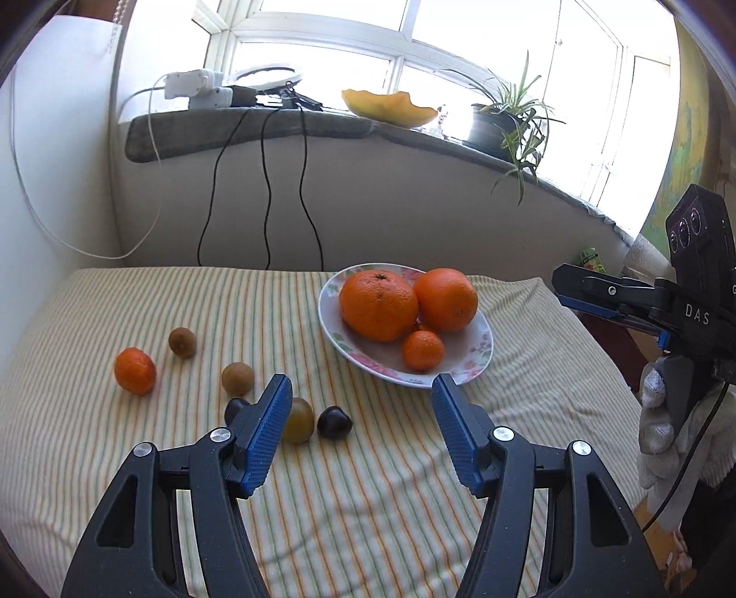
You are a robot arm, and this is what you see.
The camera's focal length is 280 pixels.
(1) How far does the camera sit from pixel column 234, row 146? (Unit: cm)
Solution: Approx. 35.2 cm
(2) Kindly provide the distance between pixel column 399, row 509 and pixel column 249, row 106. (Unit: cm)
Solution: Approx. 58.0 cm
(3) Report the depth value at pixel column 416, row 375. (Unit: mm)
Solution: Approx. 231 mm
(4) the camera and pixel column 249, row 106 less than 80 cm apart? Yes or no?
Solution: Yes
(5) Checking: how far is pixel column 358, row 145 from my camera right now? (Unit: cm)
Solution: Approx. 40.7 cm
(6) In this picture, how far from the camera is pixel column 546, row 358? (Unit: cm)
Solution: Approx. 31.0 cm
